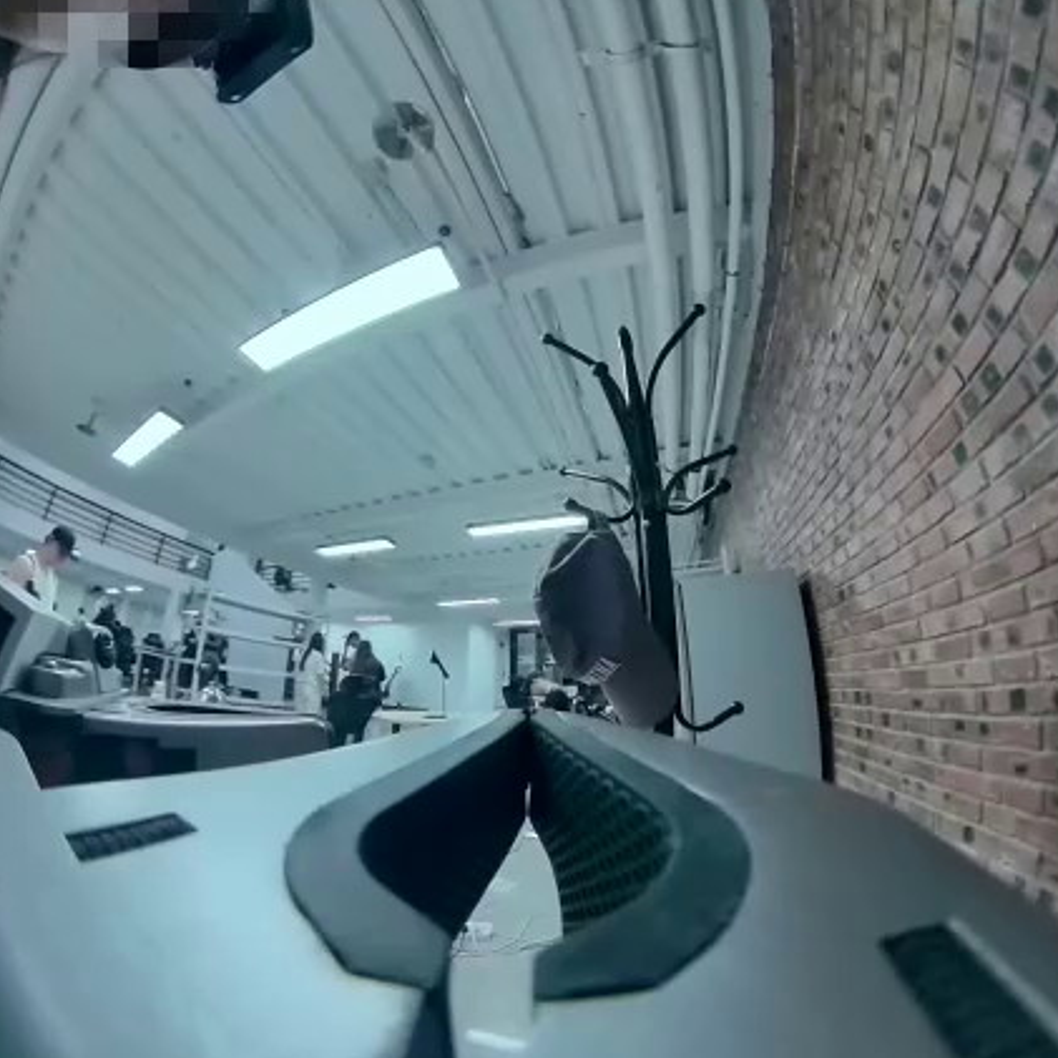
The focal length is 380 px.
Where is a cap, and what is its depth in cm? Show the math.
Position in the image: (591, 614)
Edge pixels: (556, 655), (644, 617)
Span in pixels = √((644 - 556)² + (655 - 617)²) = 96 px
Real span ≈ 12.1 cm
Distance = focal length × real span / span in pixels = 380 × 12.1 / 96 = 47.9 cm
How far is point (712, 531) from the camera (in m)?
3.789
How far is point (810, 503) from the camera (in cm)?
132.8
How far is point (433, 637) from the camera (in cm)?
403.4
